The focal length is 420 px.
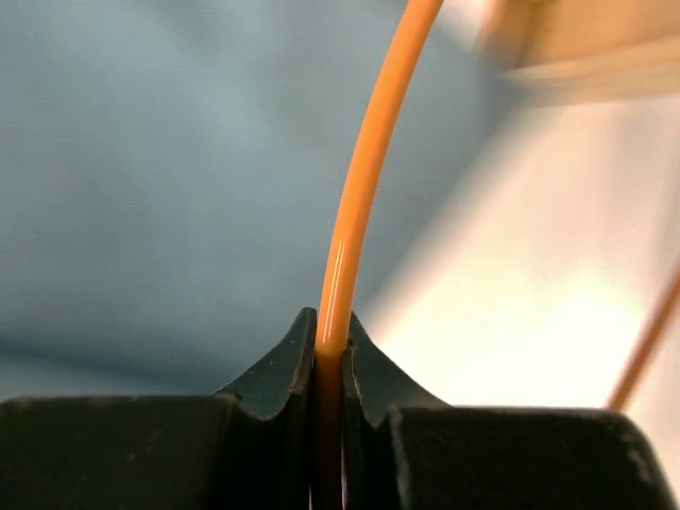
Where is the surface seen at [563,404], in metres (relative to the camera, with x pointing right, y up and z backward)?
(0.171, -0.111, -0.314)

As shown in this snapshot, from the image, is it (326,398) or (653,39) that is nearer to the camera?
(326,398)

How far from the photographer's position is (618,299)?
287 millimetres

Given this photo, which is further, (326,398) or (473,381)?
(473,381)

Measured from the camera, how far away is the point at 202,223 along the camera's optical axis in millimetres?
551

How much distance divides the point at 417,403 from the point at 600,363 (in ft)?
0.935

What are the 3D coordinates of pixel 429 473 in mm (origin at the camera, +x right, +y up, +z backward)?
(7, -16, -31)

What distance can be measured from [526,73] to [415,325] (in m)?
0.293

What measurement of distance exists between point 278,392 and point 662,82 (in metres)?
0.333

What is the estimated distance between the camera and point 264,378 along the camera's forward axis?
0.085 metres

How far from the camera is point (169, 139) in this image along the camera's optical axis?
49.7 cm

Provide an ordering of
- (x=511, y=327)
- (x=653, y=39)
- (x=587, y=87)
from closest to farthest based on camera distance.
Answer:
(x=653, y=39), (x=587, y=87), (x=511, y=327)

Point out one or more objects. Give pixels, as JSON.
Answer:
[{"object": "thin orange hanger", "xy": [367, 171]}]

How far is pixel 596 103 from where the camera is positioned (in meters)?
0.320

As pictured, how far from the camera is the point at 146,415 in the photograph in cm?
3.4

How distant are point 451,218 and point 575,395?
0.731 ft

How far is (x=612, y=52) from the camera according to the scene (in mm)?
262

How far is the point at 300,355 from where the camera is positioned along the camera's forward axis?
0.323 feet
